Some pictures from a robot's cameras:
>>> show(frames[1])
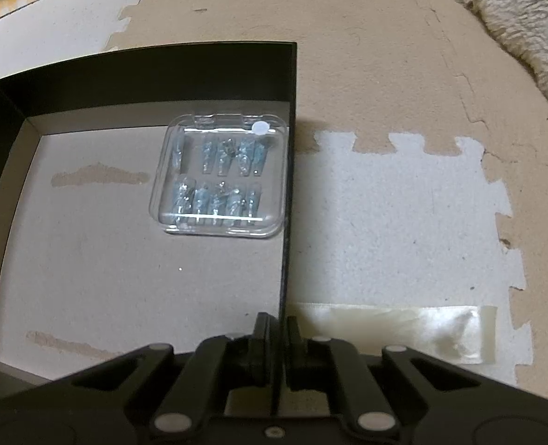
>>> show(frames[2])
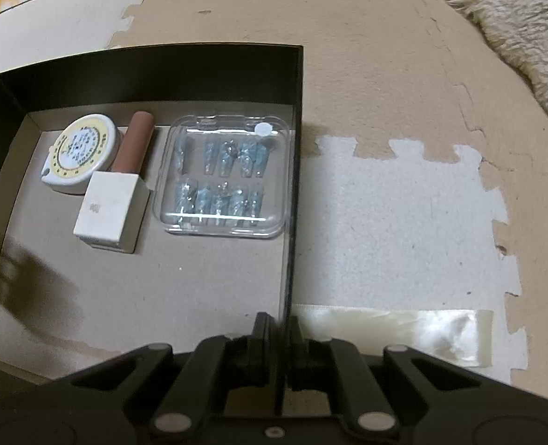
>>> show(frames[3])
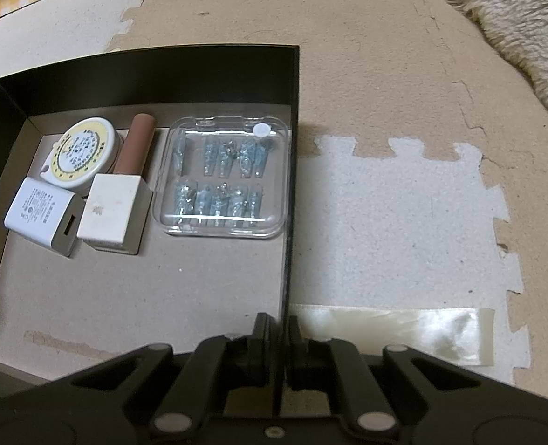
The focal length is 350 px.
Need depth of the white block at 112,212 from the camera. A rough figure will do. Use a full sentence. From the look of it, the white block at 112,212 is 17 cm from the camera.
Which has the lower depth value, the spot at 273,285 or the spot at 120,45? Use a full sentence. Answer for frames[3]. Measured from the camera, the closer of the spot at 273,285 and the spot at 120,45 is the spot at 273,285.
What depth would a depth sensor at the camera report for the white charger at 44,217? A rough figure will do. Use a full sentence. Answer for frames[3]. The distance between the lens and the white charger at 44,217 is 17 cm.
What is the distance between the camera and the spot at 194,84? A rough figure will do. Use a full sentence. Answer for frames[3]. The spot at 194,84 has a depth from the camera of 18 cm.
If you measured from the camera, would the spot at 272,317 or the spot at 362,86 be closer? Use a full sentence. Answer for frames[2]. Out of the spot at 272,317 and the spot at 362,86, closest to the camera is the spot at 272,317.
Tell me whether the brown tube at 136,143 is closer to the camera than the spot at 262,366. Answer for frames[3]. No
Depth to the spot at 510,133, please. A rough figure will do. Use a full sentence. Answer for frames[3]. Measured from the camera, the spot at 510,133 is 21 cm away.
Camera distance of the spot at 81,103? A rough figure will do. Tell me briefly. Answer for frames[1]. The spot at 81,103 is at a depth of 19 cm.
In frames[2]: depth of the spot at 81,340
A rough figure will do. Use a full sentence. The camera sees the spot at 81,340 at a depth of 16 cm.
